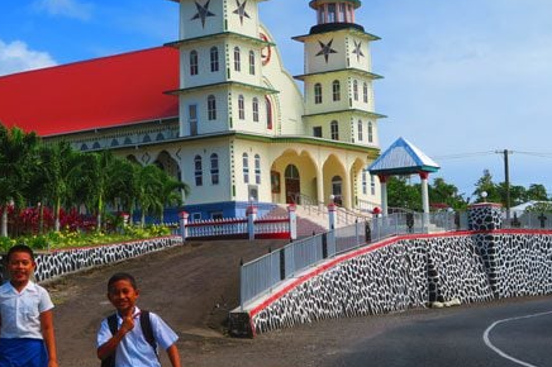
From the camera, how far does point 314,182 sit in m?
52.7

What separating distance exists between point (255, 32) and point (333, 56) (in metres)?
8.20

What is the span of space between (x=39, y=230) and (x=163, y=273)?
877cm

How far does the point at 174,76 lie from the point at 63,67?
10411 mm

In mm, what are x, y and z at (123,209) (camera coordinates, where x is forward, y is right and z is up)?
(46113, -7880, -1340)

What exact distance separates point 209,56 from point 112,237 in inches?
716

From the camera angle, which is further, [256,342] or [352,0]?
[352,0]

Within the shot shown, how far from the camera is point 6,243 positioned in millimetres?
24367

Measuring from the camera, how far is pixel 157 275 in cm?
2535

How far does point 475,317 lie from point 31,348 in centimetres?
1883

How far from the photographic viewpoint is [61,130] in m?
51.4

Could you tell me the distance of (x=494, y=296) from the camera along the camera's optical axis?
36.2 m

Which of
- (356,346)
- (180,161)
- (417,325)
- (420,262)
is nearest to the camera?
(356,346)

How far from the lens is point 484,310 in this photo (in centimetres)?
2794

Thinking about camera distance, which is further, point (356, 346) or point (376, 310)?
point (376, 310)

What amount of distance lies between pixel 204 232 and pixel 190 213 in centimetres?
1000

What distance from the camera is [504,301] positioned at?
113ft

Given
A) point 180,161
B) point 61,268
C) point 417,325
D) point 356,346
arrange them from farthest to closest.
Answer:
point 180,161
point 61,268
point 417,325
point 356,346

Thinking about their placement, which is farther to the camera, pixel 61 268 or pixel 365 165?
pixel 365 165

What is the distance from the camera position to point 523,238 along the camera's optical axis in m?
38.1

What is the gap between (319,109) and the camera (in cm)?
5441

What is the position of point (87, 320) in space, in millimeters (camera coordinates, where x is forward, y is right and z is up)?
(18560, -3922, -2865)

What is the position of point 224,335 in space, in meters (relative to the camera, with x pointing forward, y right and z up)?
(17.76, -1.02, -3.04)
